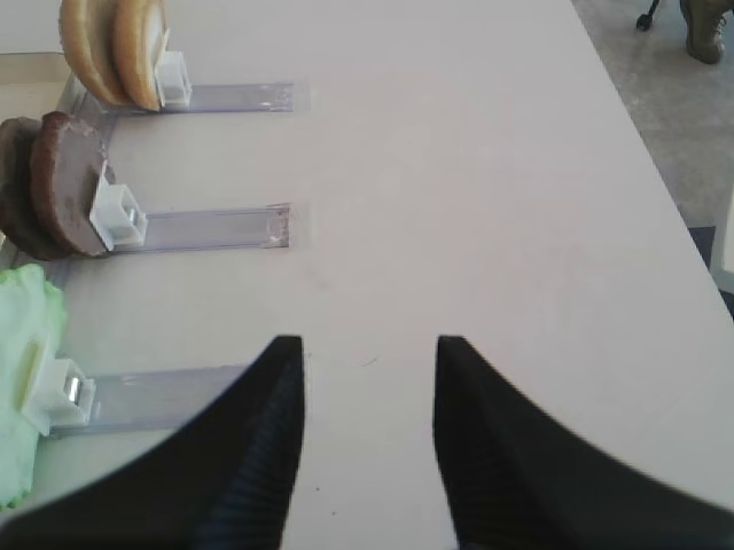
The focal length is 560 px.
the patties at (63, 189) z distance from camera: 0.326 meters
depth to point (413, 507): 0.295 meters
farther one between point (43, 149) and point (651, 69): Point (651, 69)
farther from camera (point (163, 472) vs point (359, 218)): Point (359, 218)
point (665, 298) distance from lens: 0.373 meters
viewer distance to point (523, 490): 0.064 meters
